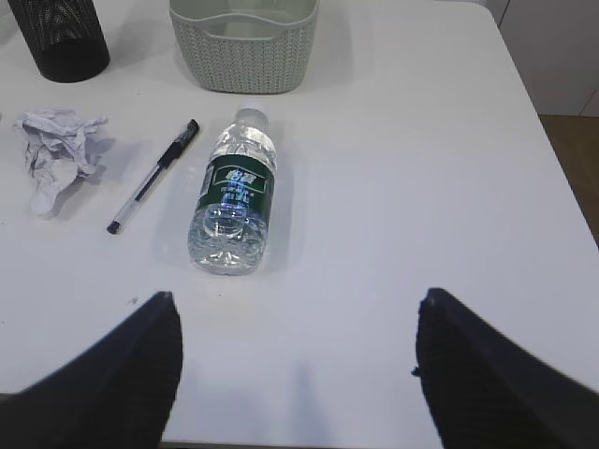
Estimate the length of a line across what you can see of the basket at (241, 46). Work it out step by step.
Actual size ≈ 13.5 cm
Opposite edges: (180, 47), (311, 47)
Size in the image = 311 - 180 = 131 px
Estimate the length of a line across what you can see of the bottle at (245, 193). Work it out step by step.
Actual size ≈ 5.7 cm
Opposite edges: (203, 182), (272, 200)
Size in the image = √((272 - 203)² + (200 - 182)²) = 71 px
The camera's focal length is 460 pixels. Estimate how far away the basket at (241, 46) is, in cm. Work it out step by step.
Distance from the camera = focal length × actual size / size in the image = 460 × 13.5 / 131 = 47.4 cm
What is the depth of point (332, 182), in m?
0.443
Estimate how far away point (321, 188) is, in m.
0.437
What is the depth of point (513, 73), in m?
0.562
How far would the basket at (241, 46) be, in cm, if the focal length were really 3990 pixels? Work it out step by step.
Distance from the camera = focal length × actual size / size in the image = 3990 × 13.5 / 131 = 411.2 cm
